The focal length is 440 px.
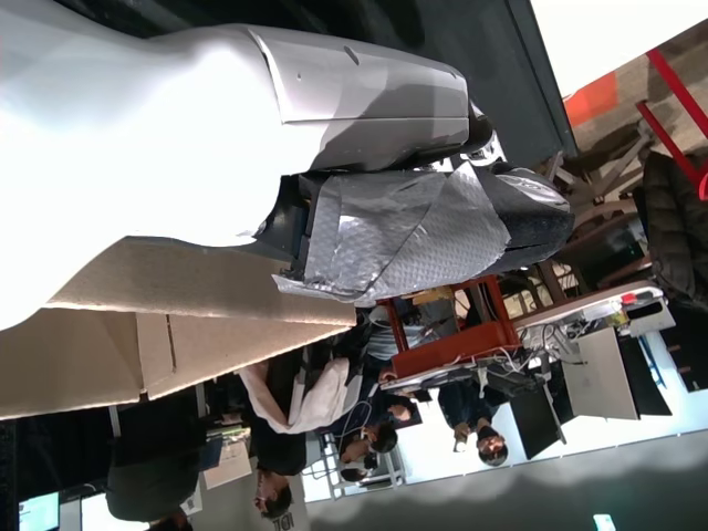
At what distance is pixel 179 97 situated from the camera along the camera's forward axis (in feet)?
0.26

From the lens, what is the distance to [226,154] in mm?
83

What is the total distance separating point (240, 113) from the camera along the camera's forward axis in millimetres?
82
